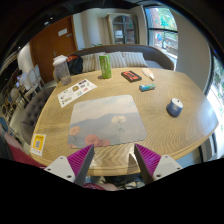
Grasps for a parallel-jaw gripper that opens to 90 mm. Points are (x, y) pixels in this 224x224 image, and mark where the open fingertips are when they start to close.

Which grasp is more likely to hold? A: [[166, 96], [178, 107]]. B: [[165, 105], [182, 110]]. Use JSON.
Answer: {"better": "B", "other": "finger_hits_object"}

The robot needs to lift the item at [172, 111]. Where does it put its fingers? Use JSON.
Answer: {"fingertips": [[166, 103], [181, 114]]}

